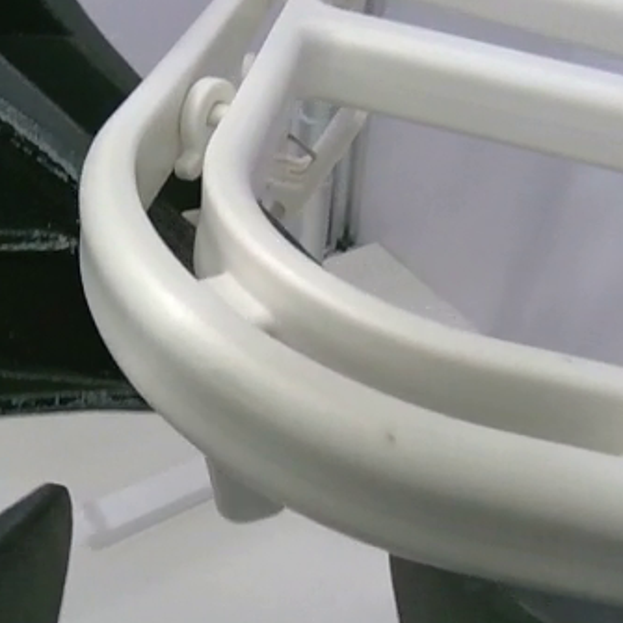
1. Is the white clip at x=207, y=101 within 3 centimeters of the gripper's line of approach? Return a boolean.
False
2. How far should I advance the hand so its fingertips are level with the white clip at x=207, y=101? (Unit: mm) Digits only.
9
